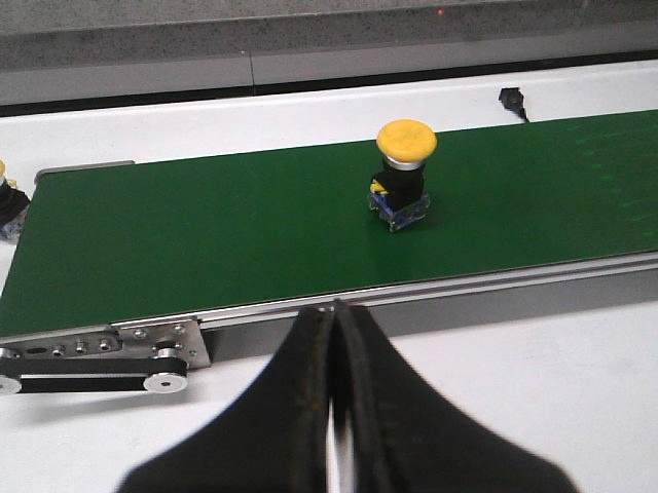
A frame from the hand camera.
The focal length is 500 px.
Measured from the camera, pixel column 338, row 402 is 10.8 cm away.
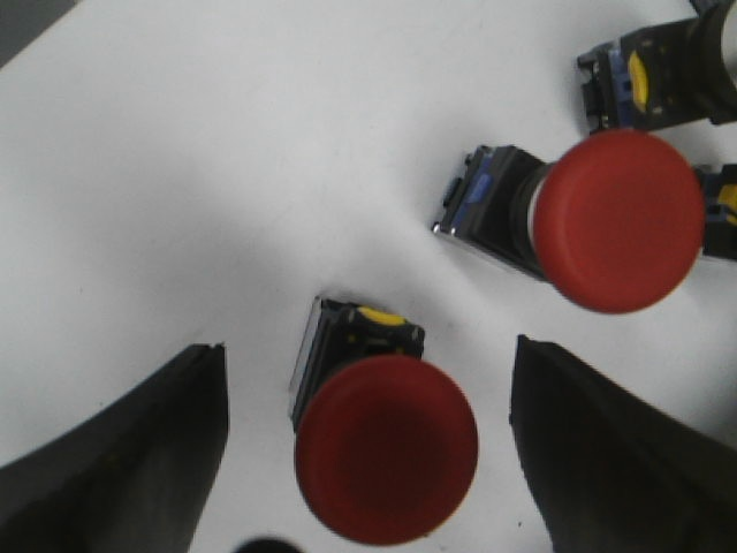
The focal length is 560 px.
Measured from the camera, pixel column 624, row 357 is 20.8 cm away.
